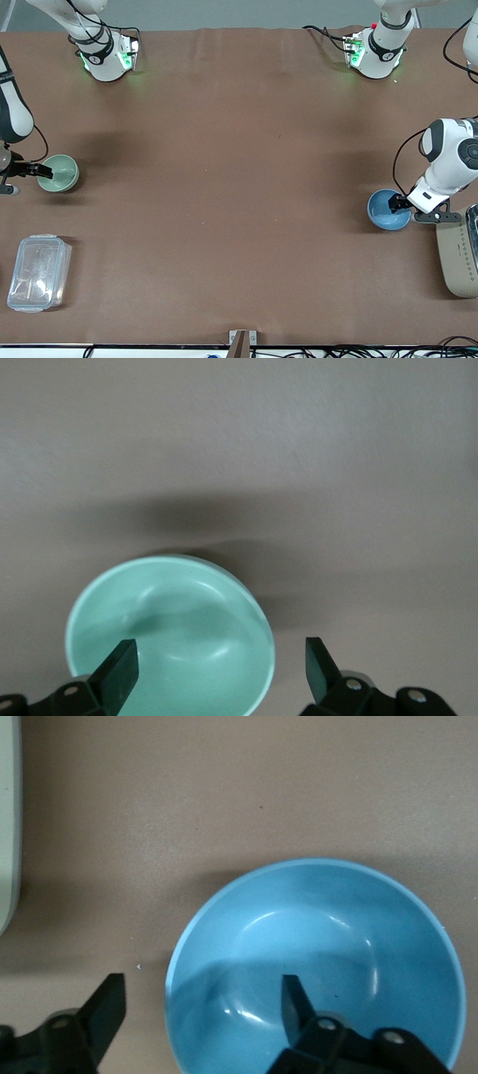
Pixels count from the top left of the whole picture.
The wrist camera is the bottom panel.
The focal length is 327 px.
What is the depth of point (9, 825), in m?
0.168
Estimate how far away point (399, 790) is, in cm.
18.9
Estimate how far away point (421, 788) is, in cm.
18.9
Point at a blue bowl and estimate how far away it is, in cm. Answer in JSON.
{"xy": [330, 939], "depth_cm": 18.6}
